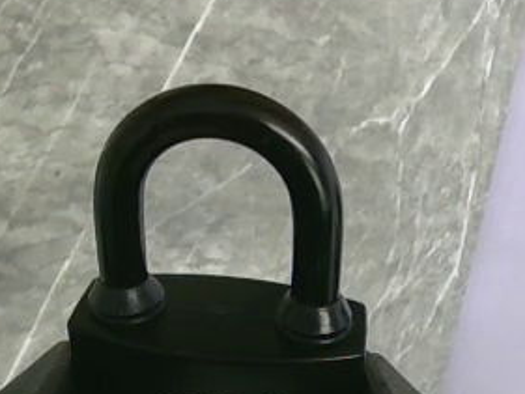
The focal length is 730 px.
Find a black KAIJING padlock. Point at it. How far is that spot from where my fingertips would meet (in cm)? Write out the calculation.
Where the fingertips would meet: pixel (228, 362), depth ≈ 14.9 cm
Black KAIJING padlock: pixel (219, 383), depth ≈ 12.2 cm
Forward = object depth - fingertip depth = 12.2 - 14.9 = -2.7 cm
Right of the fingertips ≈ 0.0 cm
Down from the fingertips ≈ 0.0 cm
Straight-line distance = sqrt(forward^2 + right^2 + down^2) = sqrt((-2.7)^2 + 0.0^2 + 0.0^2) = 2.7 cm
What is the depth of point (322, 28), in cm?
47.6
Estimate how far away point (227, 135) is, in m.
0.112
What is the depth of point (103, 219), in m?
0.118
